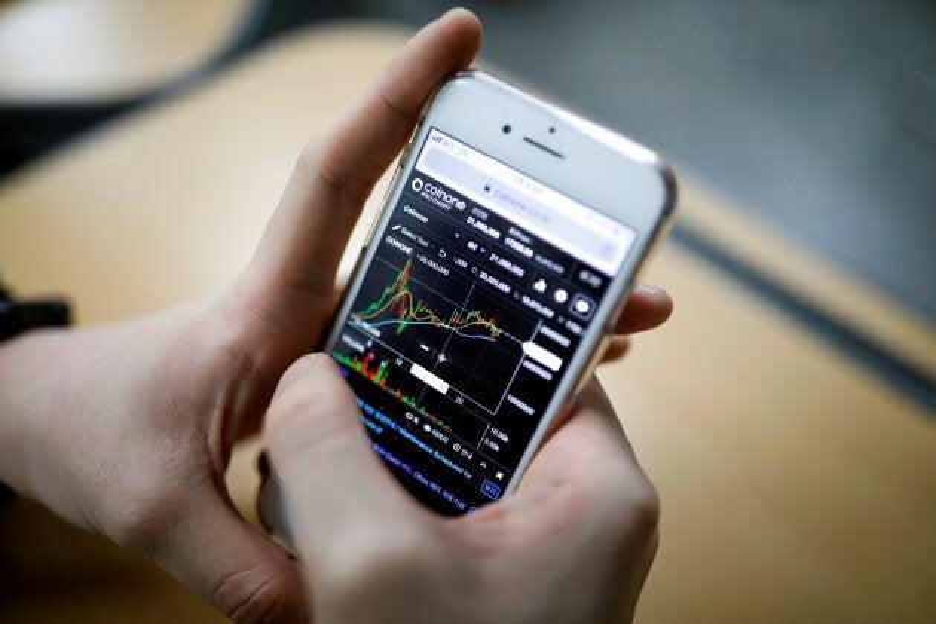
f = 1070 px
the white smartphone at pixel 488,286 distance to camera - 27.6 centimetres
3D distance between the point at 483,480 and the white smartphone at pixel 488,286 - 5.1 centimetres
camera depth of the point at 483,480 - 27.8 centimetres
